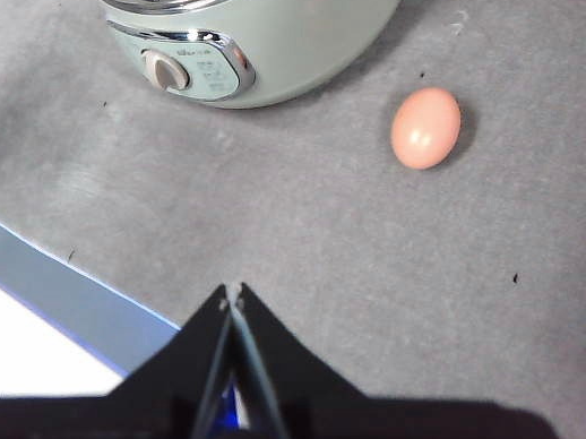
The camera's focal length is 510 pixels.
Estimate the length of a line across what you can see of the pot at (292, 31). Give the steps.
Real size ≈ 20.8 cm
Opposite edges: (106, 19), (388, 19)
Apparent size = 388 - 106 = 282 px
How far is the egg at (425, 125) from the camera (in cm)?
34.8
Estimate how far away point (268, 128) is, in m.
0.428
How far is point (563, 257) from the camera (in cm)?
30.8
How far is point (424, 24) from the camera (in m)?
0.408
